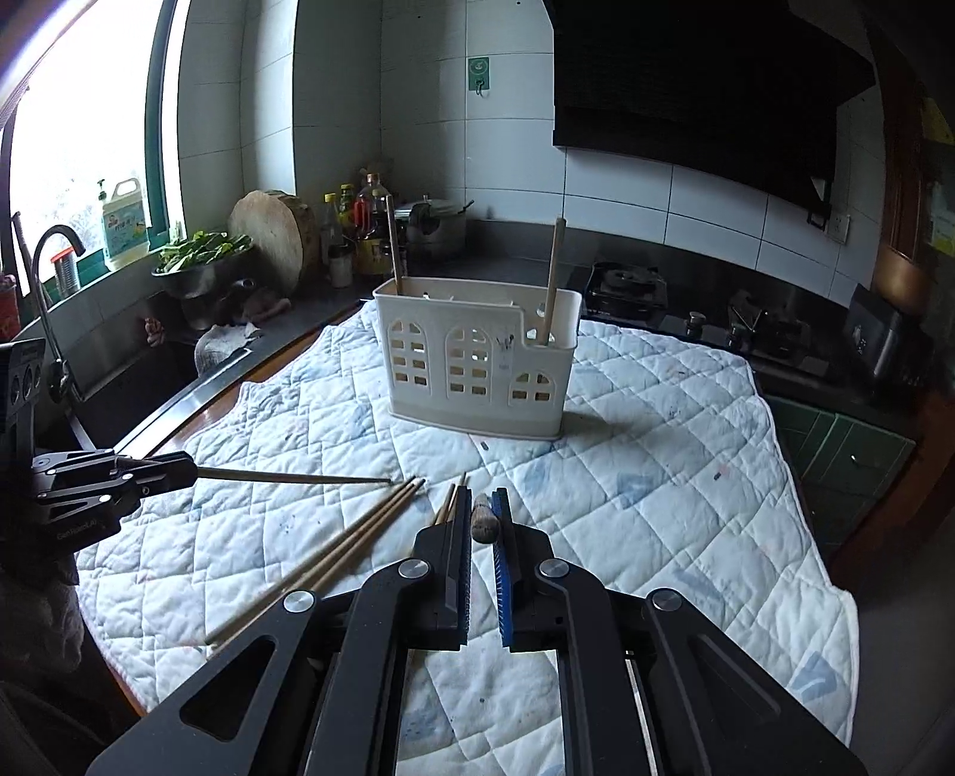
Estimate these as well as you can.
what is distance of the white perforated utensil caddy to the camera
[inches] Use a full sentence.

The depth of the white perforated utensil caddy is 13.5 inches.

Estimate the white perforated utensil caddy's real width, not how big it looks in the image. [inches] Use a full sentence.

The real width of the white perforated utensil caddy is roughly 7.3 inches.

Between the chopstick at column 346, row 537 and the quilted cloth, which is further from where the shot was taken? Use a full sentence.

When the quilted cloth and the chopstick at column 346, row 537 are compared by camera distance, the farther is the quilted cloth.

